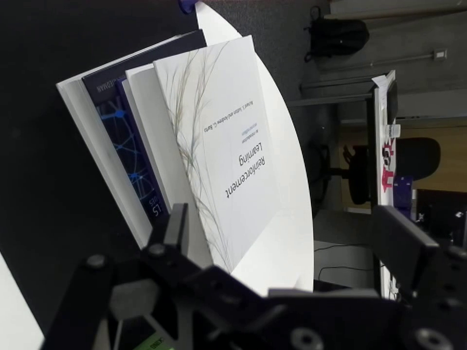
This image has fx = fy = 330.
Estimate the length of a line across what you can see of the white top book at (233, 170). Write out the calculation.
Actual size: about 22.9 cm
Edges: (201, 49), (253, 243)
Apparent size = sqrt((253 - 201)^2 + (243 - 49)^2) = 201 px
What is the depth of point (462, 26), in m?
2.664
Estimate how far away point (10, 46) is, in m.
0.292
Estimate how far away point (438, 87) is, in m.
2.879
